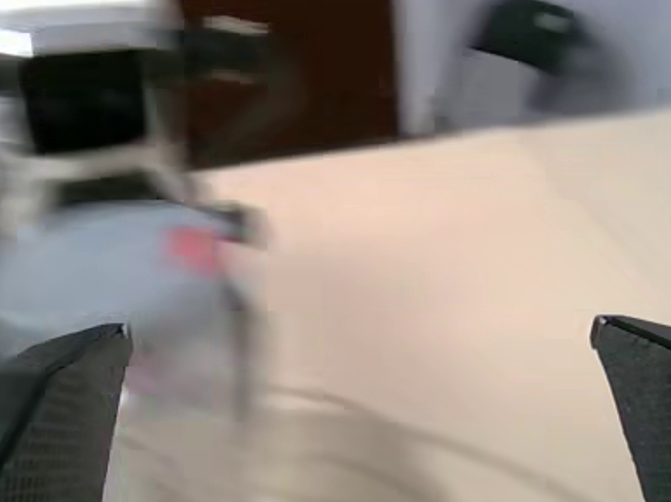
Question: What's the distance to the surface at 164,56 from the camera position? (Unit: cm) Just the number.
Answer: 18.3

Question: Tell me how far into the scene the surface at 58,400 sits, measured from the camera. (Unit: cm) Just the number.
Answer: 7.3

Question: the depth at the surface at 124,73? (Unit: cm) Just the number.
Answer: 18.1

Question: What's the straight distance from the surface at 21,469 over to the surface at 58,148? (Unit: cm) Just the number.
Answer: 14.6

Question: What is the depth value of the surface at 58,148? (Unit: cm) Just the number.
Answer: 19.2

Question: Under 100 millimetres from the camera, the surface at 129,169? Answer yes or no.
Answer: no

